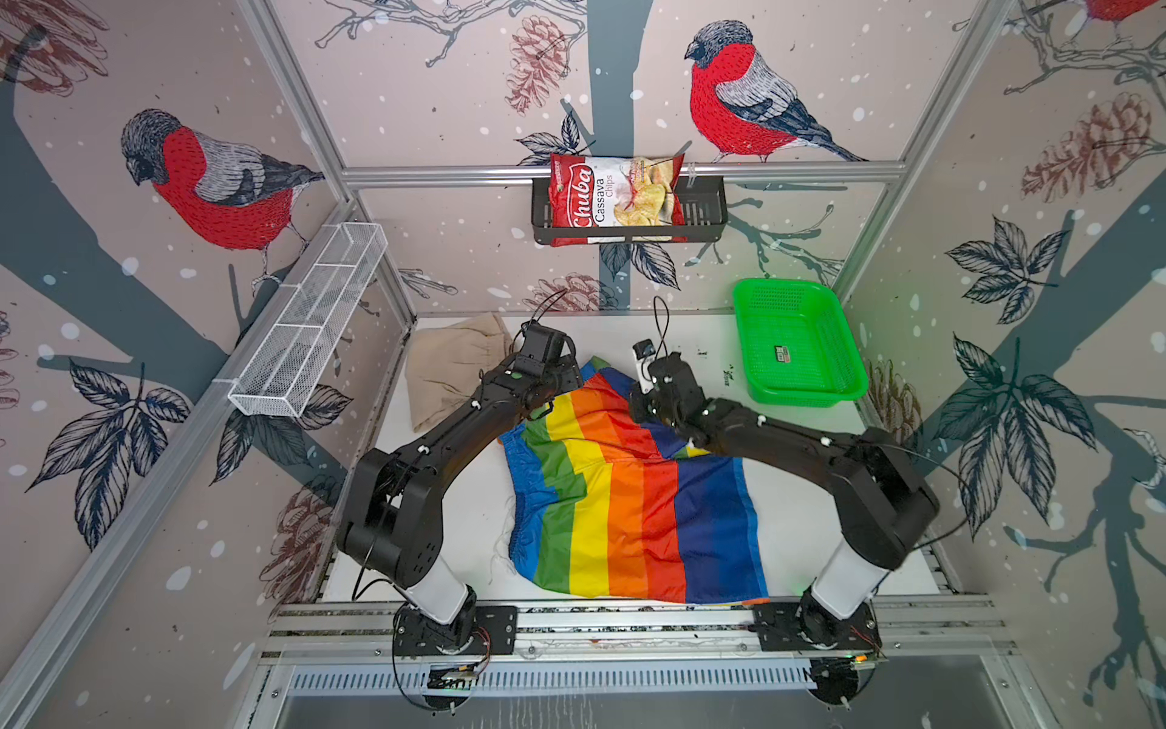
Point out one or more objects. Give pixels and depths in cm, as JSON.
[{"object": "beige drawstring shorts", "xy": [456, 352], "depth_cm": 111.3}, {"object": "aluminium mounting rail", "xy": [696, 630], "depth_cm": 75.6}]
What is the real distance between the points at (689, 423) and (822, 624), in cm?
34.8
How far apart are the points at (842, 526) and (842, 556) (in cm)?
9.2
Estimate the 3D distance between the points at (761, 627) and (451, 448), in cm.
61.4
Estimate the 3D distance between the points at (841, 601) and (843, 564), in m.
0.09
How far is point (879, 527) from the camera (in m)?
0.46
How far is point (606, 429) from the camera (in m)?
0.97
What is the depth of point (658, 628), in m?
0.76
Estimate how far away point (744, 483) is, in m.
0.92
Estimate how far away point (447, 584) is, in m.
0.60
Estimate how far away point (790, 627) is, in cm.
74.1
